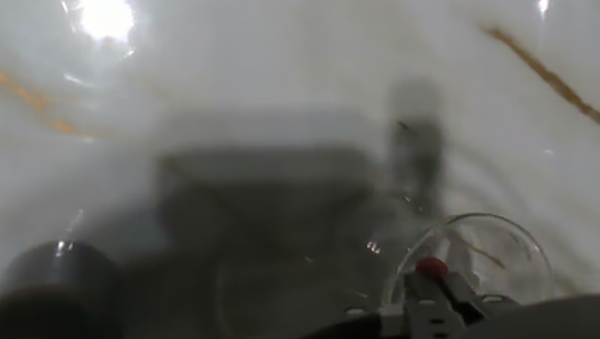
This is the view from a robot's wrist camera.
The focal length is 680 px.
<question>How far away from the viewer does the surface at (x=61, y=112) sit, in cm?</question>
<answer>The depth is 30.1 centimeters.</answer>
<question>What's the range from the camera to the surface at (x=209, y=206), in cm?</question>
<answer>Looks like 32.2 centimeters.</answer>
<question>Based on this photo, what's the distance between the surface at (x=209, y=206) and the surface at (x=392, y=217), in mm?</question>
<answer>Looks like 92 millimeters.</answer>
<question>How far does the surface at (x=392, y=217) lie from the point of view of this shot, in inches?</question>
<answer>Approximately 13.5 inches.</answer>
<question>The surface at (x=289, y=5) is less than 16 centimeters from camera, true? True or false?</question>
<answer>false</answer>
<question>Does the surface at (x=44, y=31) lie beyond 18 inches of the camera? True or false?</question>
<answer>false</answer>
